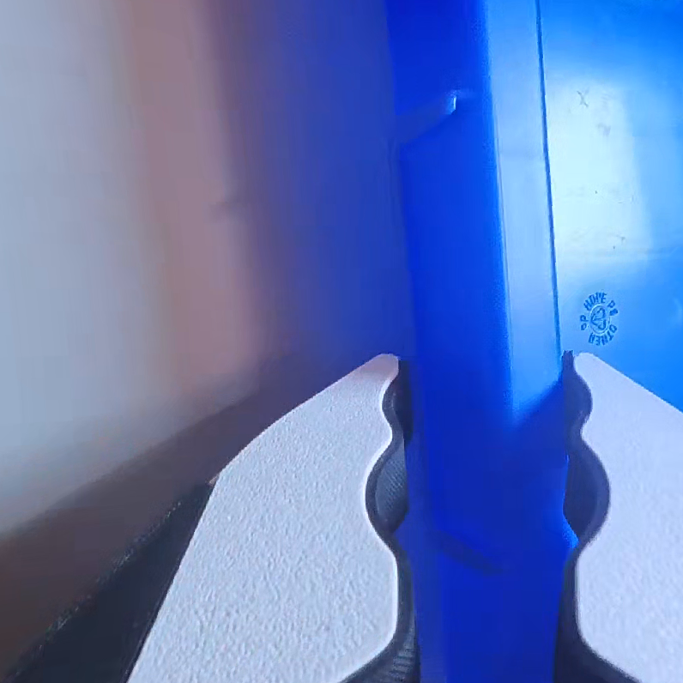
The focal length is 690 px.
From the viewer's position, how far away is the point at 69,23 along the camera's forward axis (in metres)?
0.14

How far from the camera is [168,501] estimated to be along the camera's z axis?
14.0cm

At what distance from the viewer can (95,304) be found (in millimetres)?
136

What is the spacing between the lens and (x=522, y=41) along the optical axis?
112 millimetres

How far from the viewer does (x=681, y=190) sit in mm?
196

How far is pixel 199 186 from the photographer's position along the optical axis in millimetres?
144

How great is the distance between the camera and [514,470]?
111mm

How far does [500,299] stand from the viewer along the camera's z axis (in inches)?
4.31
